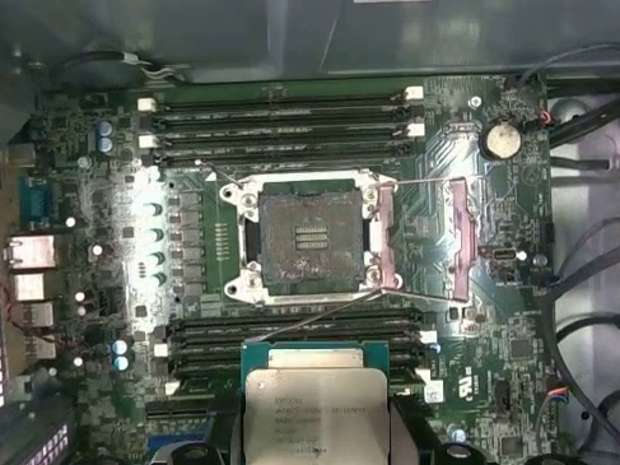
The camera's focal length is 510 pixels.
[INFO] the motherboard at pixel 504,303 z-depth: 305 millimetres
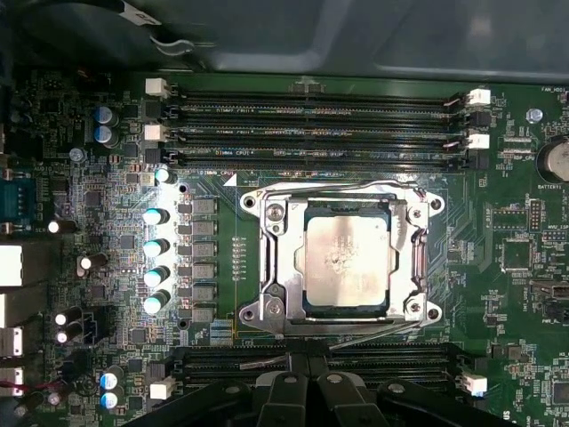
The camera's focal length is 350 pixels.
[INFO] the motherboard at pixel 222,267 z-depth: 175 millimetres
